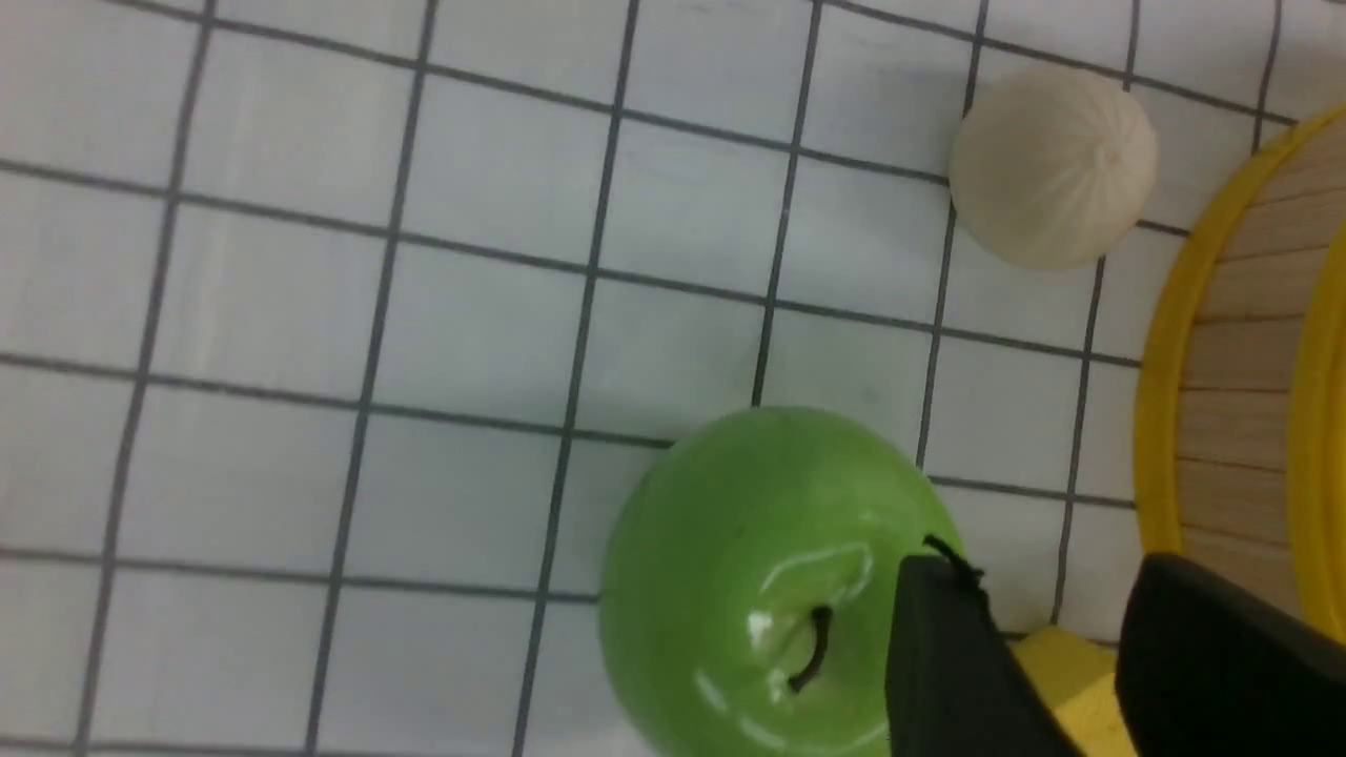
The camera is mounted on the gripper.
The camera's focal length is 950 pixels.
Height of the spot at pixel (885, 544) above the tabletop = 2.7 inches
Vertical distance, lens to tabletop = 9.3 inches
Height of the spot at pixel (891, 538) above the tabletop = 2.7 inches
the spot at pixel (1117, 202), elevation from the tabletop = 1.4 inches
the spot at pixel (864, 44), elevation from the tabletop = 0.0 inches
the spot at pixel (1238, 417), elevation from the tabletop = 1.4 inches
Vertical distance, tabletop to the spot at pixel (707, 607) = 2.6 inches
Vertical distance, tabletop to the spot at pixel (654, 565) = 2.3 inches
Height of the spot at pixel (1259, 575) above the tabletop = 1.6 inches
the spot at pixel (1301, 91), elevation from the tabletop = 0.0 inches
